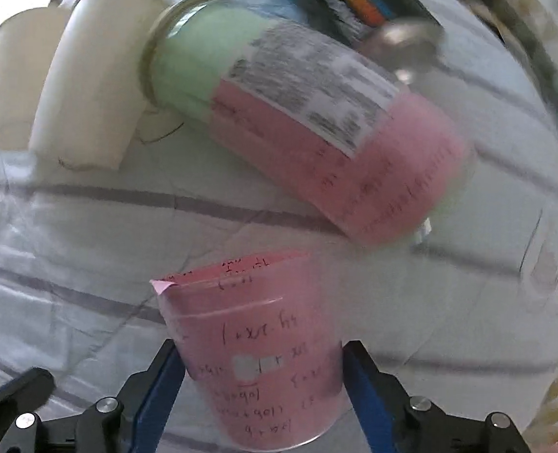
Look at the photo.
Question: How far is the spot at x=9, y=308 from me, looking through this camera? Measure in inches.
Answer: 5.5 inches

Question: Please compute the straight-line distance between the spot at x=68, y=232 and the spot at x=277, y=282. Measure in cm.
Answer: 13.9 centimetres

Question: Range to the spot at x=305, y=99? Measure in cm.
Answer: 9.4 centimetres

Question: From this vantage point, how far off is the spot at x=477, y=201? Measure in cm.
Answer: 15.2 centimetres

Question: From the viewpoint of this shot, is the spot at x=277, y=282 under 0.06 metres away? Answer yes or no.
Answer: No

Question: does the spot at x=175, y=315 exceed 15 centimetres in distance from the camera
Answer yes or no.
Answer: No

